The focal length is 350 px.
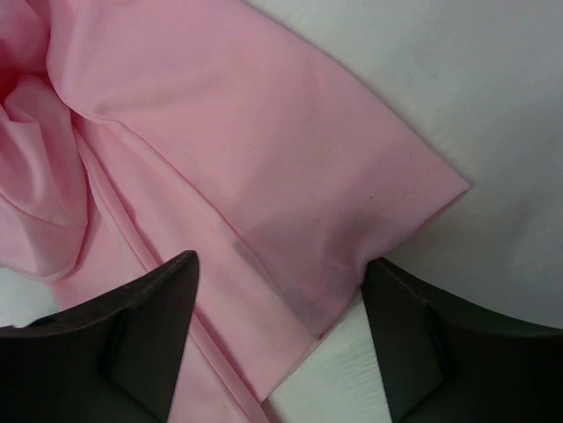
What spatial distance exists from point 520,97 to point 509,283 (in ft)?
0.215

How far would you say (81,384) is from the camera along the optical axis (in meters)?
0.065

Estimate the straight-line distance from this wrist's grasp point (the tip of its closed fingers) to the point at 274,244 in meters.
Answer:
0.018

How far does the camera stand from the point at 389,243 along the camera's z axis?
0.466 feet

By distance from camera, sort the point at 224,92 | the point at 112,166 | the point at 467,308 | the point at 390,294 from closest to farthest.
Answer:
the point at 467,308 < the point at 390,294 < the point at 224,92 < the point at 112,166

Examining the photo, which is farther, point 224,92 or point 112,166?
point 112,166

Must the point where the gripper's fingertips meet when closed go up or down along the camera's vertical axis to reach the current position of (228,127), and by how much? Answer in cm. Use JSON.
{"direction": "up", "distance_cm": 6.0}

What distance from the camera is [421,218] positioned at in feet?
0.445

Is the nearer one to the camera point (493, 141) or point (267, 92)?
point (493, 141)

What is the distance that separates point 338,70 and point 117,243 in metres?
0.169

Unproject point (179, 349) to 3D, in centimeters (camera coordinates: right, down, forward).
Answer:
(-3.6, 5.0, 12.4)

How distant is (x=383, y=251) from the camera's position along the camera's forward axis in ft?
0.470

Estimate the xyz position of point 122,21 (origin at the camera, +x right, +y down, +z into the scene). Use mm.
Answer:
(-90, -108, 196)

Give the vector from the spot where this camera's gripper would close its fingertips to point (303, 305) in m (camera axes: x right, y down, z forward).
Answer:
(0.014, 0.026, 0.016)

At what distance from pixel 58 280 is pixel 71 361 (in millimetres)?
231

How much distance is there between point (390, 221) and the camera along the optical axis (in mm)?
141

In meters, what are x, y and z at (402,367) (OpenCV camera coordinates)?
(0.034, 0.044, 0.096)

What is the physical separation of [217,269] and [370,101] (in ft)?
0.371

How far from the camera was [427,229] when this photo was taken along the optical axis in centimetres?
13.5

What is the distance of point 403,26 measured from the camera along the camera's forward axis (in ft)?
0.427

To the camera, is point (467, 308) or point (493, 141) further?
point (493, 141)

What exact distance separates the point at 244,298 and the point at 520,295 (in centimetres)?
12.1

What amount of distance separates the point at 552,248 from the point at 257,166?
0.395ft

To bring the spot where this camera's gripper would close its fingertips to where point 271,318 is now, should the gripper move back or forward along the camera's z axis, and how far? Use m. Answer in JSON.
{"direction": "forward", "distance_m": 0.025}

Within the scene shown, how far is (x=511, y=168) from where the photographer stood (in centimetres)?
12.0

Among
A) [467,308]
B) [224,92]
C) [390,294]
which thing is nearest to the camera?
[467,308]

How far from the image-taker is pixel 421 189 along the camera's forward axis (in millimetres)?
134
